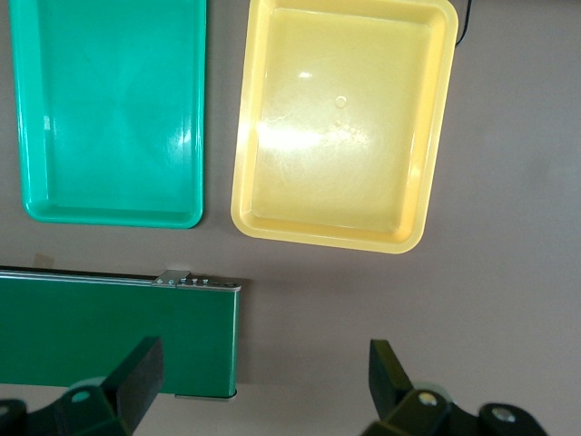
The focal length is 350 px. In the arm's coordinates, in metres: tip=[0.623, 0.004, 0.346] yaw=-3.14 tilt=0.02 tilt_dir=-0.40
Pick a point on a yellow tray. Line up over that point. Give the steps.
Yellow tray: at (348, 76)
Going straight down, the gripper lands at: (287, 237)
Gap right in the picture ≈ 0.084 m
Gap up in the picture ≈ 0.218 m
Picture right, in the arm's axes = (cos(yaw), sin(yaw)) = (cos(-3.14), sin(-3.14)) = (-1.000, -0.002)
Picture up, in the arm's axes = (-sin(yaw), cos(yaw)) = (0.002, -1.000)
Move = gap right × picture right + gap up × picture up = 0.084 × (-1.000, -0.002) + 0.218 × (0.002, -1.000) = (-0.084, -0.218) m
New position = tip + move = (0.623, 0.004) + (-0.084, -0.218) = (0.539, -0.214) m
Distance to move = √((-0.084)² + (-0.218)²) = 0.234 m
Already lined up (within 0.02 m)? 0.234 ≥ 0.02, so no
